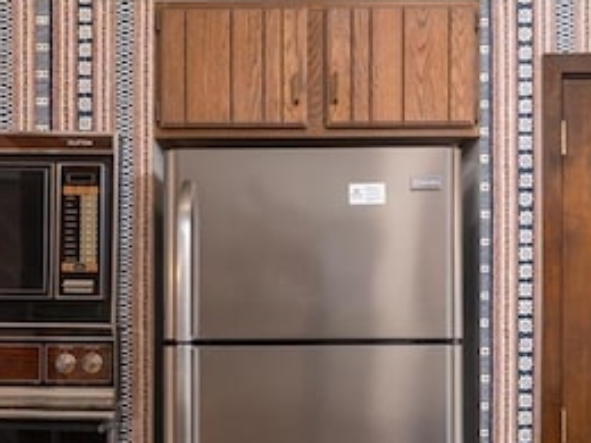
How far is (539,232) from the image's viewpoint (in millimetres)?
2007

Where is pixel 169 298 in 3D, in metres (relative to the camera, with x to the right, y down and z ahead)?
(-0.33, 0.21, 1.82)

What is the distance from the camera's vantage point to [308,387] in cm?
179

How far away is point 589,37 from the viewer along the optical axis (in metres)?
2.07

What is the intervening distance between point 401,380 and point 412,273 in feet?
0.93

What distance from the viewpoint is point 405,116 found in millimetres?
2025

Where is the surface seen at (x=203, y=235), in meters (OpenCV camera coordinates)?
(-0.24, 0.04, 1.85)

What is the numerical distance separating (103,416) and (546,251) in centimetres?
135

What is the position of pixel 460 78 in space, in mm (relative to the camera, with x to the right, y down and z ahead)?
(470, -396, 2038)

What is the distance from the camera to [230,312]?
1817 millimetres

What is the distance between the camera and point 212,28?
6.78 feet

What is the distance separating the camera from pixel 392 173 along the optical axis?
6.13 feet

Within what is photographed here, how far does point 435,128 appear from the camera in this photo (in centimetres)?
203

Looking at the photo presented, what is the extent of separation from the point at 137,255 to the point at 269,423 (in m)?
0.63

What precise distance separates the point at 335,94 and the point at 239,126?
0.29m

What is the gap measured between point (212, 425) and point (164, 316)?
32cm

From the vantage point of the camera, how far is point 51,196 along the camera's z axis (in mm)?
1959

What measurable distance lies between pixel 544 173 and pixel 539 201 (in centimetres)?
8
